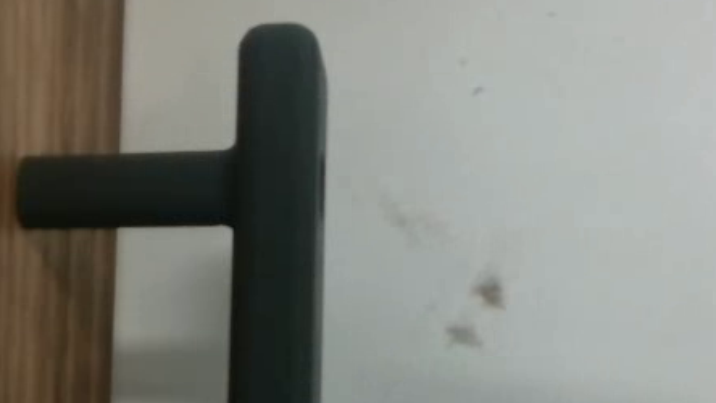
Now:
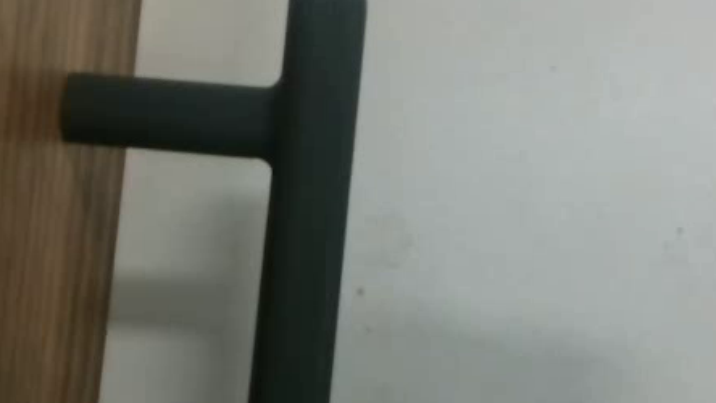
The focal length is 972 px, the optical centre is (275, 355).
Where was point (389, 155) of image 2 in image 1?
out of view
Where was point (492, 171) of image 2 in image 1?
out of view
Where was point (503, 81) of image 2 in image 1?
out of view
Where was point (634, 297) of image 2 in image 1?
out of view
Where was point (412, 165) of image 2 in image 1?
out of view
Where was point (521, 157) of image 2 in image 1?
out of view
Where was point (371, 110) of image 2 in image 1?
out of view
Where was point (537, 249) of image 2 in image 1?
out of view
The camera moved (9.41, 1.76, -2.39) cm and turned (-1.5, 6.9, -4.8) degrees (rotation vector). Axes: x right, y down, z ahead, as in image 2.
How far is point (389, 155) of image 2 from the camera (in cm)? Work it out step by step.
In image 1: out of view, so can't triangulate
Estimated depth ≈ 25.5 cm
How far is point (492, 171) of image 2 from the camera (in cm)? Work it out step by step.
In image 1: out of view, so can't triangulate
Estimated depth ≈ 25.3 cm
